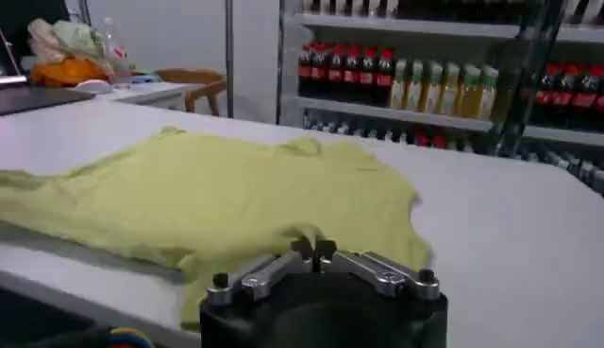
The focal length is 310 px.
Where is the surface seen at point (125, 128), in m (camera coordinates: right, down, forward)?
(-0.406, -0.117, 0.700)

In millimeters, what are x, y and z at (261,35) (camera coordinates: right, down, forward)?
(-281, -921, 1988)

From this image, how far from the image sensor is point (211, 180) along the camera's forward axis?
0.477 m

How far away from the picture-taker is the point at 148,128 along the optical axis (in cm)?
71.0

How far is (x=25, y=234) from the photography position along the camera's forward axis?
340 millimetres

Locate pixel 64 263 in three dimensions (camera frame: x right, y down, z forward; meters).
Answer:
(-0.236, 0.081, 0.302)

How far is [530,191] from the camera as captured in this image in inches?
20.45

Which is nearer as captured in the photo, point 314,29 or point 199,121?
point 199,121

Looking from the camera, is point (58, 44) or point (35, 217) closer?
point (35, 217)

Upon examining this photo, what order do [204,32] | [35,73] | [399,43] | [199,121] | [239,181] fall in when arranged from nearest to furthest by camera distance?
[239,181]
[199,121]
[35,73]
[399,43]
[204,32]

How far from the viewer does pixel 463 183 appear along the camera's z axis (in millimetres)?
532

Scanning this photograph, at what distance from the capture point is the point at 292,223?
1.199 feet

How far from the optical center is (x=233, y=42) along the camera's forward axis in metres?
2.067

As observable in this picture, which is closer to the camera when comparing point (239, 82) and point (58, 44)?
point (58, 44)

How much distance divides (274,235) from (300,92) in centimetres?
126.5

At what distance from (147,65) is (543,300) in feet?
8.790

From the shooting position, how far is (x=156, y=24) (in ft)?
7.217

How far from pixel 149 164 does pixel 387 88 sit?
3.675 feet

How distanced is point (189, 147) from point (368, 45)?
131.6 cm

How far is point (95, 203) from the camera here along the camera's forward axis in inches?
15.76

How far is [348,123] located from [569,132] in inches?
35.74

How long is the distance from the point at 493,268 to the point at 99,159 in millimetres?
592

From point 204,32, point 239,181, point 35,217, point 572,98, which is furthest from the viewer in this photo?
point 204,32
